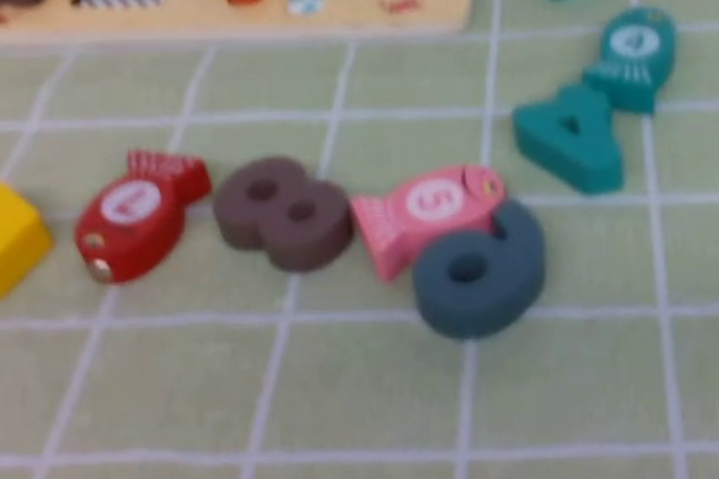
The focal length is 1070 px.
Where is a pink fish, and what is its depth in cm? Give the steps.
Location: (444, 201)
Opposite edges: (366, 241), (503, 184)
Span in the image = √((503 - 366)² + (241 - 184)²) = 148 px
Actual span ≈ 4.1 cm
Depth = focal length × actual span / span in the image = 1070 × 4.1 / 148 = 29.6 cm
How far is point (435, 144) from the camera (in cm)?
32.7
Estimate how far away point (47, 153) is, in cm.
33.2
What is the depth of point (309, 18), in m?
0.373
